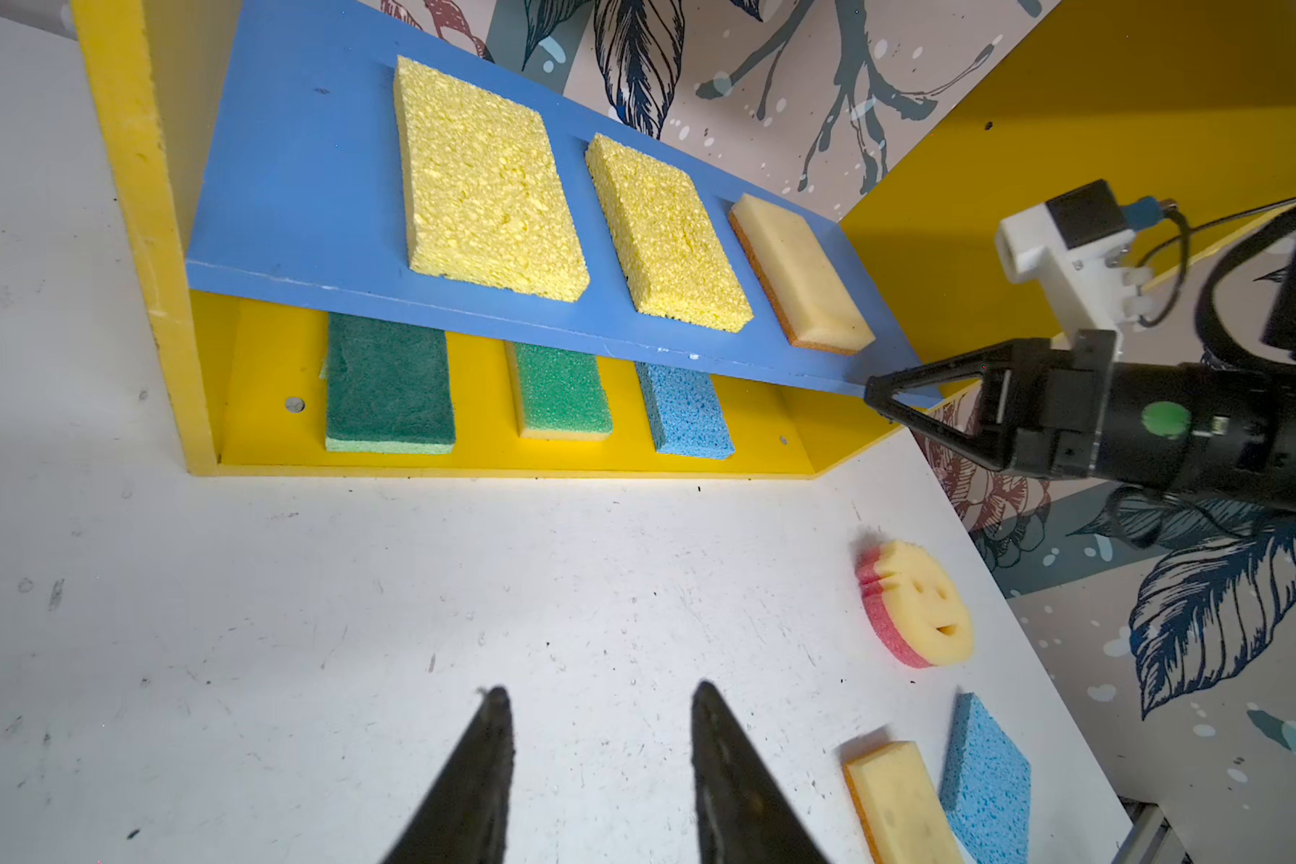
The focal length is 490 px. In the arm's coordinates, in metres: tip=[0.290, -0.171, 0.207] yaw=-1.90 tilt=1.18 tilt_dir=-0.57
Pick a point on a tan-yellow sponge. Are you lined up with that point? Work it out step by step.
Tan-yellow sponge: at (489, 222)
Going straight down, the gripper lands at: (397, 772)
Gap right in the image ≈ -0.035 m (measured in the arm's xy plane; from this camera angle, the point appears right of the landing spot)
Gap up in the image ≈ 0.172 m
Image right, in the arm's axes = (cos(yaw), sin(yaw)) = (cos(-1.90), sin(-1.90)) = (-0.323, -0.946)
Image up, in the arm's axes = (-sin(yaw), cos(yaw)) = (0.946, -0.323)
Move = gap right × image right + gap up × image up = -0.035 × (-0.323, -0.946) + 0.172 × (0.946, -0.323) = (0.174, -0.022) m
Target = tip + move = (0.290, -0.171) + (0.174, -0.022) = (0.464, -0.193) m
Length of the move = √(0.174² + (-0.022)²) = 0.175 m
Lined up (within 0.02 m)? 0.175 ≥ 0.02, so no
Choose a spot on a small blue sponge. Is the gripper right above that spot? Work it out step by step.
Small blue sponge: at (687, 424)
Going straight down, the gripper lands at: (397, 772)
Gap right in the image ≈ 0.175 m
Gap up in the image ≈ 0.232 m
Image right, in the arm's axes = (cos(yaw), sin(yaw)) = (cos(-1.90), sin(-1.90)) = (-0.323, -0.946)
Image up, in the arm's axes = (-sin(yaw), cos(yaw)) = (0.946, -0.323)
Move = gap right × image right + gap up × image up = 0.175 × (-0.323, -0.946) + 0.232 × (0.946, -0.323) = (0.163, -0.240) m
Target = tip + move = (0.290, -0.171) + (0.163, -0.240) = (0.453, -0.411) m
Length of the move = √(0.163² + (-0.240)²) = 0.290 m
Lined up (within 0.02 m)? 0.290 ≥ 0.02, so no
